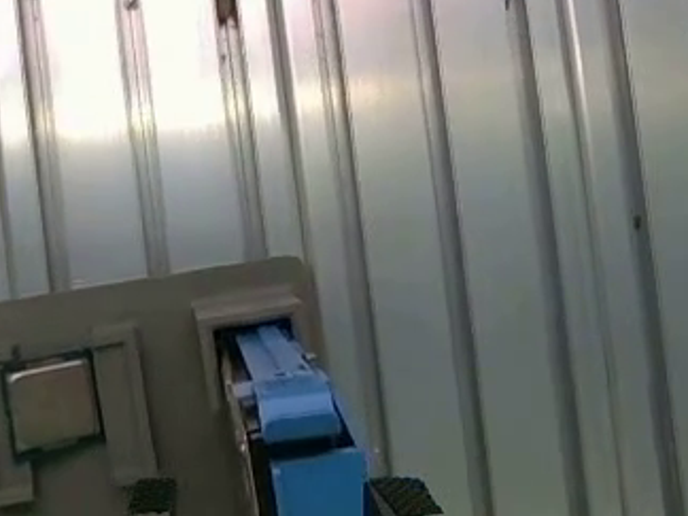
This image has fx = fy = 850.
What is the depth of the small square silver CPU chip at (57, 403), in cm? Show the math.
True size ≈ 3.3 cm
Edges: (8, 412), (96, 396)
Size in pixels = √((96 − 8)² + (412 − 396)²) = 89 px
Distance from the camera = focal length × true size ÷ size in pixels = 850 × 3.3 ÷ 89 = 31.5 cm
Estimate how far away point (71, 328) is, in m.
0.33
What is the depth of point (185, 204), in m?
0.34
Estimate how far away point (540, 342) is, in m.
0.35
